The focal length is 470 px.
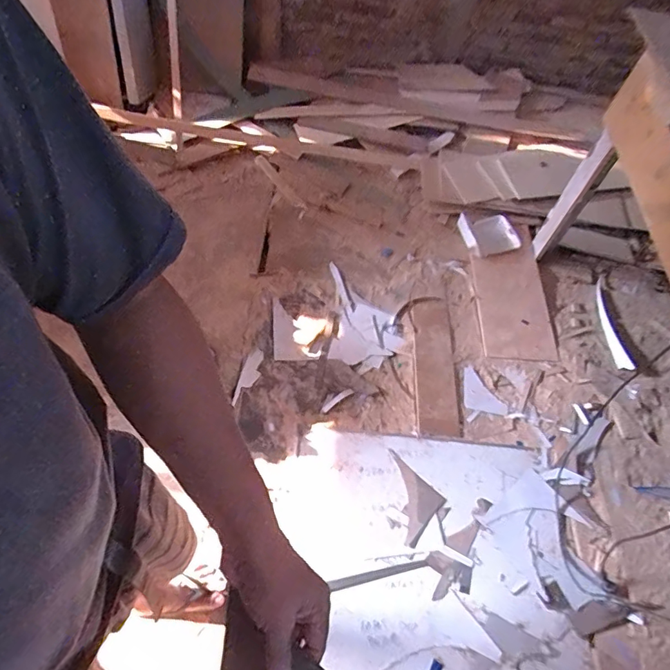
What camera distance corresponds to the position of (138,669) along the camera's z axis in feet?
3.474

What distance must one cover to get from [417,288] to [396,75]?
1.089 m

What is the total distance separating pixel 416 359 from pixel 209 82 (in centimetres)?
149.9

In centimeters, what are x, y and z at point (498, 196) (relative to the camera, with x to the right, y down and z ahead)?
(66.7, -56.5, 191.4)

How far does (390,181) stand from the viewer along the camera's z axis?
2.040m

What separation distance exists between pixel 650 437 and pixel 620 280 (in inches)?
24.69

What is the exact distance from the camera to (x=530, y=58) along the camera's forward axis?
2.197 m

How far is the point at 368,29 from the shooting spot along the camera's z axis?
2088 mm

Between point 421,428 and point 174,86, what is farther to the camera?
point 174,86

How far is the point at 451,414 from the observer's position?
4.808 feet

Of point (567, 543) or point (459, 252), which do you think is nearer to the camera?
point (567, 543)

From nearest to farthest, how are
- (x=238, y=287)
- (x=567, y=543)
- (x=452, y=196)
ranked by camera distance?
(x=567, y=543) → (x=238, y=287) → (x=452, y=196)

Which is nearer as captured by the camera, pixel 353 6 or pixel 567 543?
pixel 567 543

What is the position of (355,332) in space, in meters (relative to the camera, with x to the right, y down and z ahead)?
(0.071, -0.007, 1.603)

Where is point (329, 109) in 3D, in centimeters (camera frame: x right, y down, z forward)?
(-2.5, -101.2, 211.0)

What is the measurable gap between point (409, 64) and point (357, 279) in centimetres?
119.7

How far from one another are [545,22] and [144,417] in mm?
2305

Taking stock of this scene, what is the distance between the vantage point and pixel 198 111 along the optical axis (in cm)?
206.8

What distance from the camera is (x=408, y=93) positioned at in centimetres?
208.5

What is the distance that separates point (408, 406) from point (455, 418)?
150 millimetres

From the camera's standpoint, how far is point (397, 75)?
213.3 cm

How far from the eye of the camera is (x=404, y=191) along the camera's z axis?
6.520ft

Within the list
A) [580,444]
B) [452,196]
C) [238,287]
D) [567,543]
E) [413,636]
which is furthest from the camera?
[452,196]
